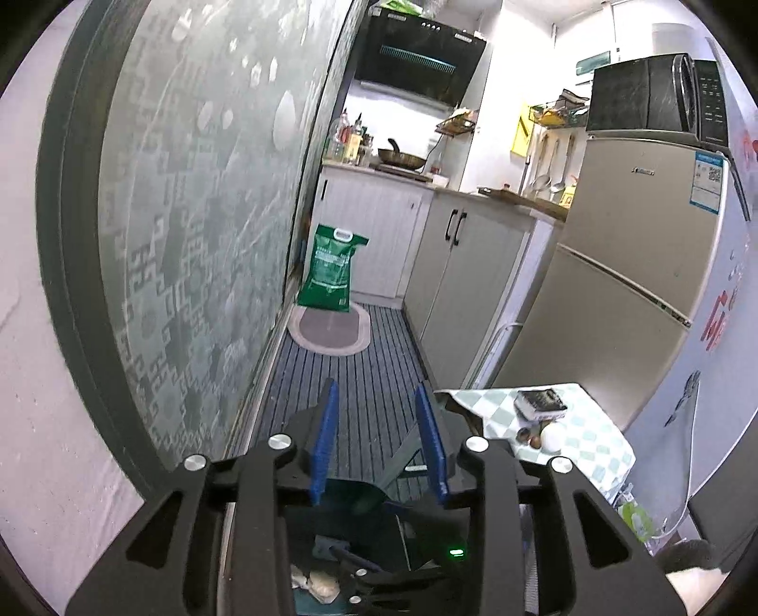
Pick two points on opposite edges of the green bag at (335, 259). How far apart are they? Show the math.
True size ≈ 41.8 cm
Opposite edges: (322, 308), (343, 230)
Apparent size = √((343 - 322)² + (308 - 230)²) = 81 px
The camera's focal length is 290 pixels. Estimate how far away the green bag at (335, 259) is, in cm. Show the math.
Depth = focal length · true size / apparent size = 290 · 41.8 / 81 = 149.7 cm
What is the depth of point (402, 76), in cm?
140.4
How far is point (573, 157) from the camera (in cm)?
101.6
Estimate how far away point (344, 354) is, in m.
1.191
